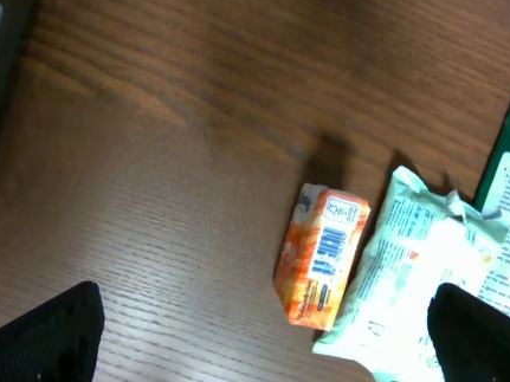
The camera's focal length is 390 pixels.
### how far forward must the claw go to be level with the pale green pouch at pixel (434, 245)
About 11.9 centimetres

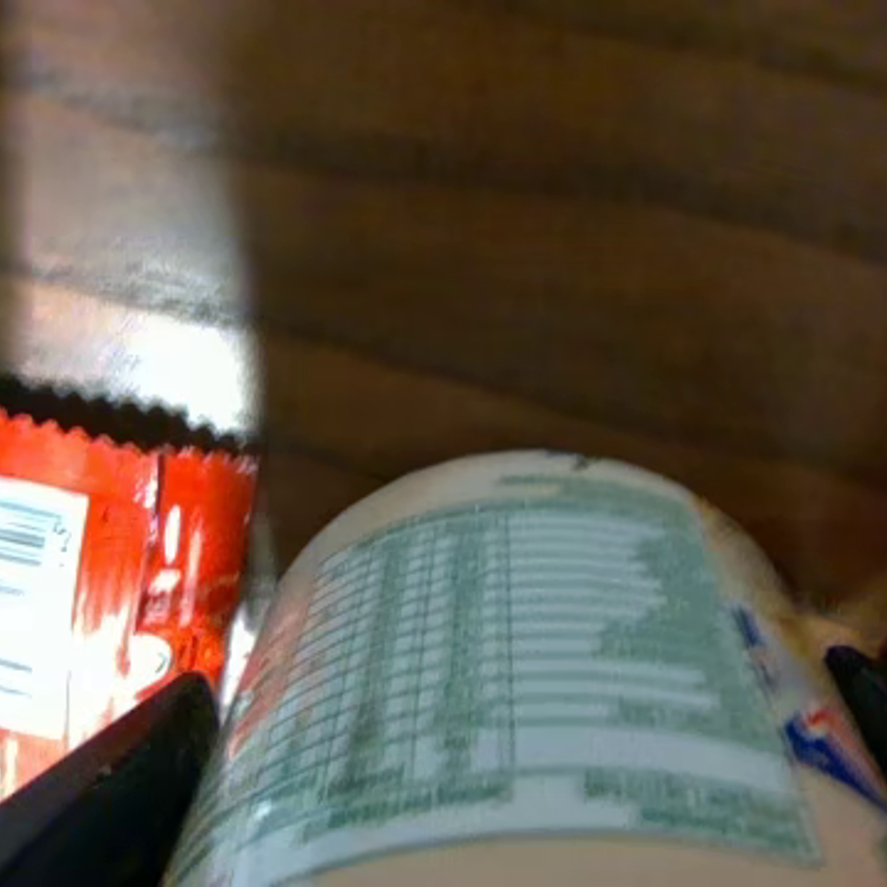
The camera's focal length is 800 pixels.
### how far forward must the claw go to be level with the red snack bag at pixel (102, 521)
About 0.8 centimetres

